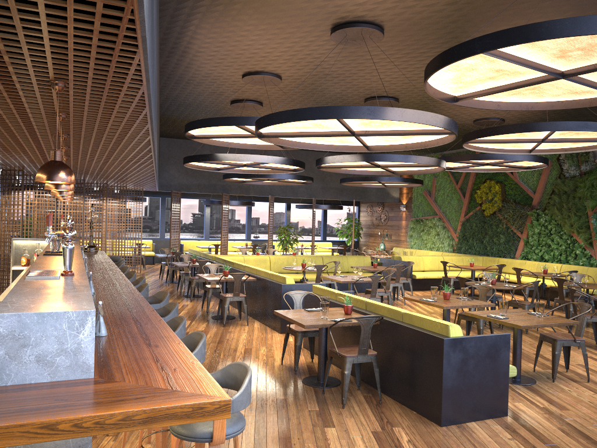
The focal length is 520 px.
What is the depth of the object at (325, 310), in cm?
564.9
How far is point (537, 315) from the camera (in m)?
6.314
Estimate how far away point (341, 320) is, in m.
5.566
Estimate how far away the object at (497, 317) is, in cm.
608.7
